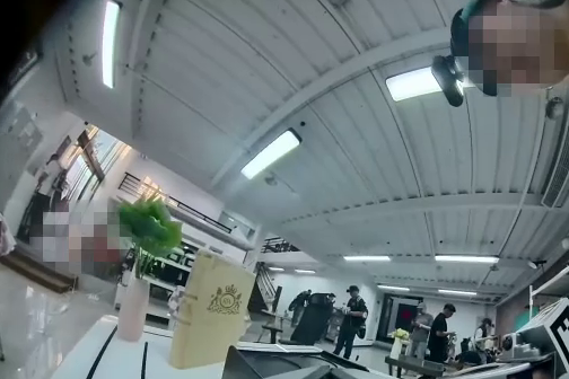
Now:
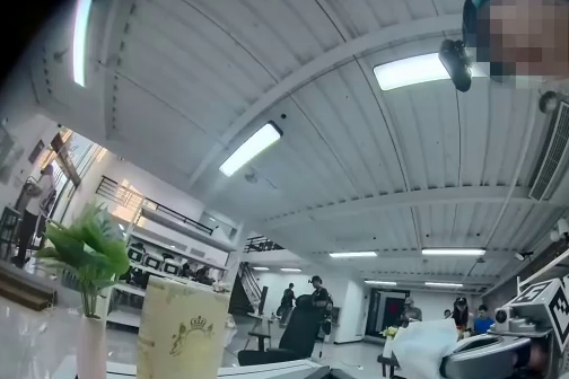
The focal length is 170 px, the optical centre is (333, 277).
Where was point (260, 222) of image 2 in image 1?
[277, 224]
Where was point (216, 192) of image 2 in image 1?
[236, 193]
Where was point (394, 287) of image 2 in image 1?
[407, 293]
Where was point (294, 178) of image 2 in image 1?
[311, 183]
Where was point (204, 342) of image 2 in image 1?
[234, 307]
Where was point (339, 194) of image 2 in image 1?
[354, 199]
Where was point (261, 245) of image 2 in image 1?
[277, 246]
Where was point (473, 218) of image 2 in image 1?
[487, 225]
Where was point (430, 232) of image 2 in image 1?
[444, 239]
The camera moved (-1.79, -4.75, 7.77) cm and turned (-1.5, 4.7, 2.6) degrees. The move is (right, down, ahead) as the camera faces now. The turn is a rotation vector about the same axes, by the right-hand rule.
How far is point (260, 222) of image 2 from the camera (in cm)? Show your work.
In image 1: (277, 224)
Lens distortion: too large to triangulate
Estimated depth ≈ 384.9 cm
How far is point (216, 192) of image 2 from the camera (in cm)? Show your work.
In image 1: (236, 193)
Lens distortion: too large to triangulate
Estimated depth ≈ 287.7 cm
